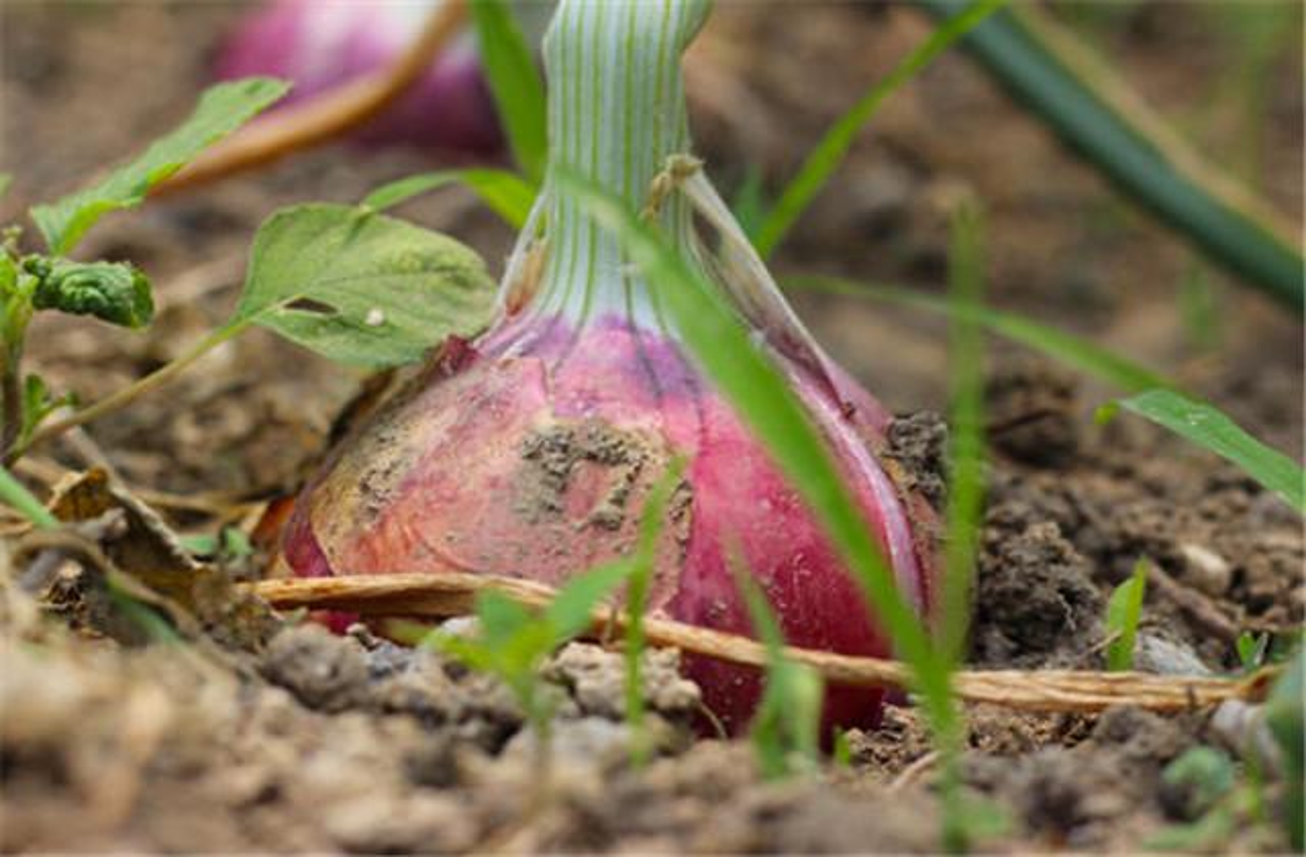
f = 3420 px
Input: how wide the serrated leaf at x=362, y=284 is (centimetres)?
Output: Just about 2.1 cm.
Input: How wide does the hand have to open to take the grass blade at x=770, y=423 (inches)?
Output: It measures about 0.2 in.
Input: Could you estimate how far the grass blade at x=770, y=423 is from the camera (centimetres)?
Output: Maybe 37.5 cm.
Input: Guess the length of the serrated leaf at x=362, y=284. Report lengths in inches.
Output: My estimate is 1.3 in.
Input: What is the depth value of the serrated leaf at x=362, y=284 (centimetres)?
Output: About 46.8 cm.
